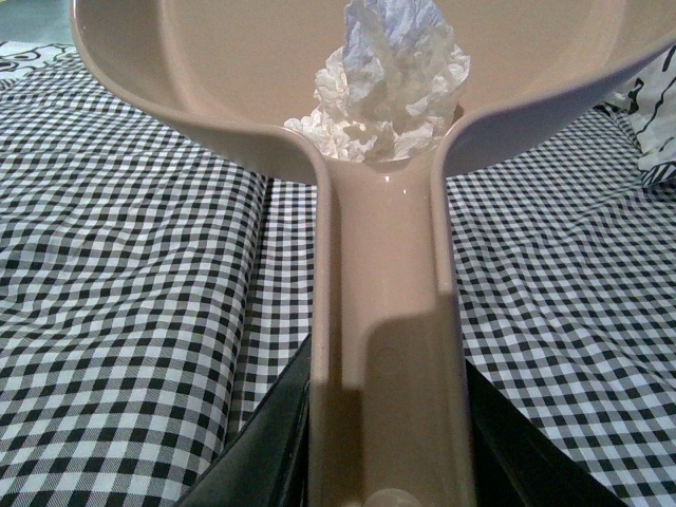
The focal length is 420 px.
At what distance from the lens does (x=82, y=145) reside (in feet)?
2.002

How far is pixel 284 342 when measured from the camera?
0.455 metres

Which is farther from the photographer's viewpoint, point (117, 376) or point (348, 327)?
point (117, 376)

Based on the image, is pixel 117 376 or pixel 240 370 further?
pixel 240 370

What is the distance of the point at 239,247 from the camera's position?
487 mm

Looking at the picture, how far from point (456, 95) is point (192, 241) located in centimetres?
40.2

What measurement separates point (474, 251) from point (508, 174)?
0.807 ft

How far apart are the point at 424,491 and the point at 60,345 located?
0.376 meters

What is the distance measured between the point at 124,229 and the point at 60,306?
0.118 meters

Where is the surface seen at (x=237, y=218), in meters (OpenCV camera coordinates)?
(-0.124, -0.051, 0.521)

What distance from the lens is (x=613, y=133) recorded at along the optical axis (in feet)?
2.838

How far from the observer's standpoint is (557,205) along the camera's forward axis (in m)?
0.663

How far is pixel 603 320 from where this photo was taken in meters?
0.479

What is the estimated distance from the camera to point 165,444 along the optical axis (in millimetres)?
290

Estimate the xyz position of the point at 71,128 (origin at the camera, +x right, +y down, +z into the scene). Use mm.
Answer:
(-415, -204, 651)

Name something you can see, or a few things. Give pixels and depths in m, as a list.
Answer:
- checked bed sheet (116, 296): 0.412 m
- beige dustpan (190, 74): 0.184 m
- crumpled white tissue (387, 91): 0.120 m

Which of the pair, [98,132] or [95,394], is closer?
[95,394]

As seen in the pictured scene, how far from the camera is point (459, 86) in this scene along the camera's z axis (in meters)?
0.126
